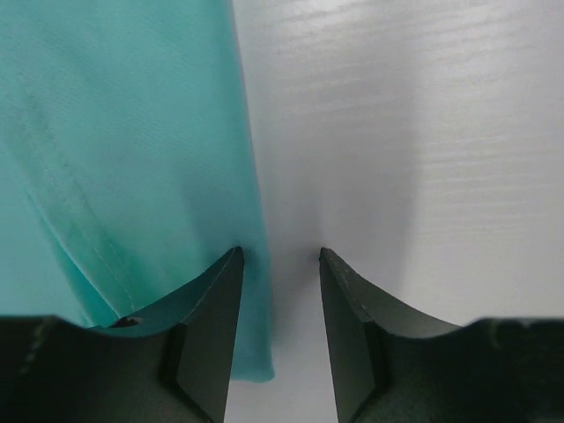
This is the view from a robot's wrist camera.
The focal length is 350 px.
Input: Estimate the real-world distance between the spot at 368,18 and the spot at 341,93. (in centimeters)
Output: 2.5 cm
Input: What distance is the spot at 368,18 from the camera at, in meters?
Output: 0.112 m
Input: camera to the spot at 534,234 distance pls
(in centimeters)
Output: 13.2 cm
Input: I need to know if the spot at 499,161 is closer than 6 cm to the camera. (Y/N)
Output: N
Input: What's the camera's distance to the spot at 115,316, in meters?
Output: 0.163 m
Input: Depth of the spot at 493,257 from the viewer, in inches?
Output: 5.4 in
